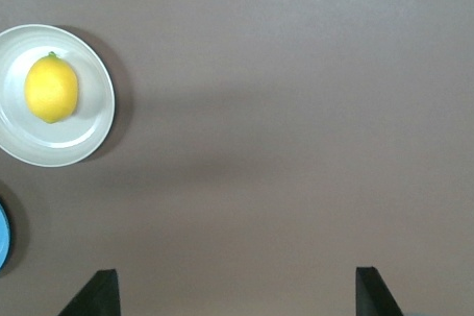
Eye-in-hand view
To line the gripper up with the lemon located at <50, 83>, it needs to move 25.7 centimeters to the left.
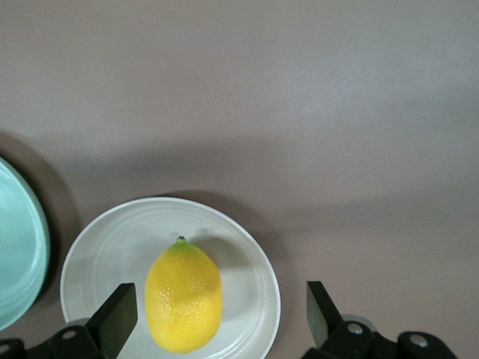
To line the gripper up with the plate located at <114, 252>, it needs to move 10.9 centimeters to the left.
